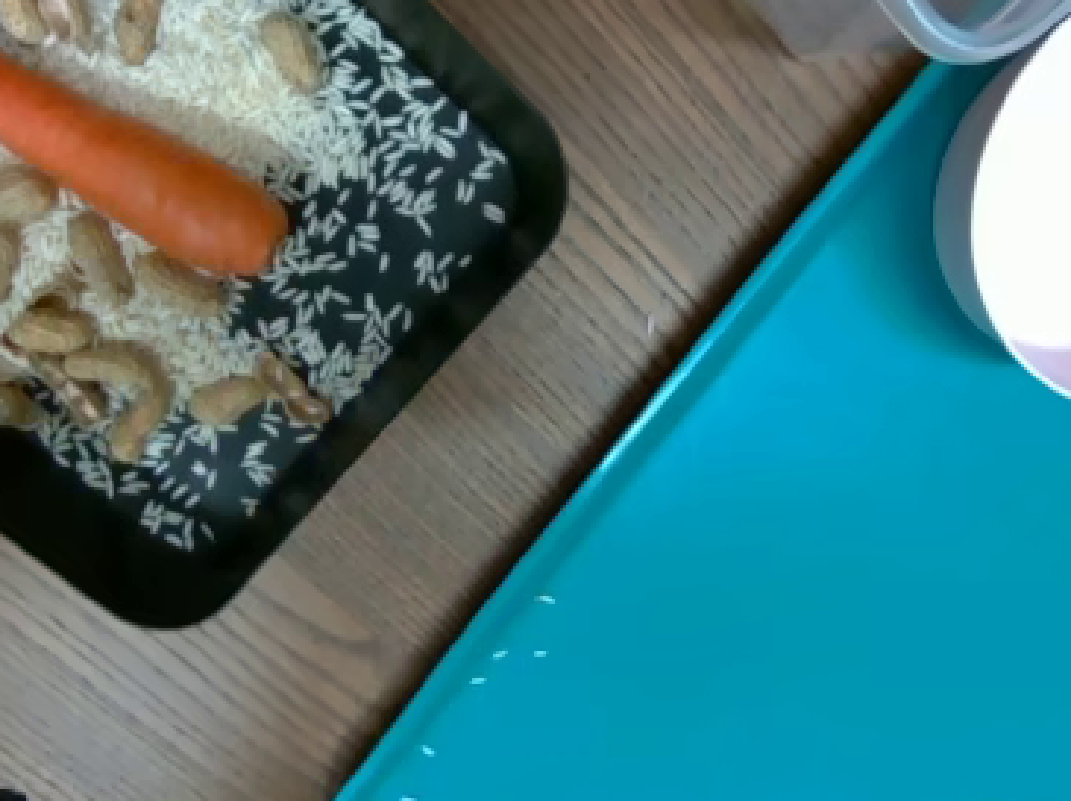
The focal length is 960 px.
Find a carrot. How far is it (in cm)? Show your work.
Pixel: (154, 183)
Edge pixels: (24, 160), (69, 88)
Apparent span = sqrt((69 - 24)^2 + (160 - 88)^2) = 85 px
Actual span: about 2.3 cm
Distance = focal length * actual span / apparent span = 960 * 2.3 / 85 = 26.0 cm
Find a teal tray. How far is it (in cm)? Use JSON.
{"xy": [911, 594], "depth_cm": 33.8}
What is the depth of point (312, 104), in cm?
27.5
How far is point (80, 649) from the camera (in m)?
0.329
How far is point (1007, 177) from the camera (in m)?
0.286
